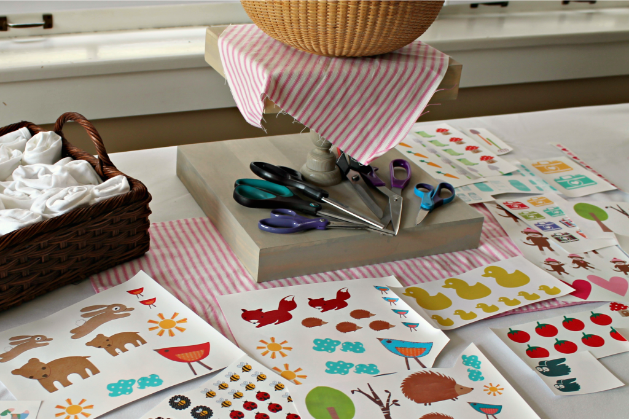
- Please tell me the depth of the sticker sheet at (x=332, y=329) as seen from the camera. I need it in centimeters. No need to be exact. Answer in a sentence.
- In this image, the depth of the sticker sheet at (x=332, y=329) is roughly 89cm.
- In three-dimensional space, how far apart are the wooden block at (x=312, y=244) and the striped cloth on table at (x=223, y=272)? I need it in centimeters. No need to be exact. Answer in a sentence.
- The 3D distance between the wooden block at (x=312, y=244) and the striped cloth on table at (x=223, y=272) comes to 11cm.
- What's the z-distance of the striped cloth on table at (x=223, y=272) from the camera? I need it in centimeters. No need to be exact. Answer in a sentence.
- The camera sees the striped cloth on table at (x=223, y=272) at a depth of 98cm.
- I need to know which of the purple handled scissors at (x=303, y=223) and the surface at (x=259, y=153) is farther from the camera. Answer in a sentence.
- When the purple handled scissors at (x=303, y=223) and the surface at (x=259, y=153) are compared by camera distance, the farther is the surface at (x=259, y=153).
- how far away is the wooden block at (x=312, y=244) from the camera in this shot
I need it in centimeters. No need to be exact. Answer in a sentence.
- The wooden block at (x=312, y=244) lies at roughly 97cm from the camera.
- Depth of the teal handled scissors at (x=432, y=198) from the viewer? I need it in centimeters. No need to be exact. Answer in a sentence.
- The distance between the lens and the teal handled scissors at (x=432, y=198) is 106cm.
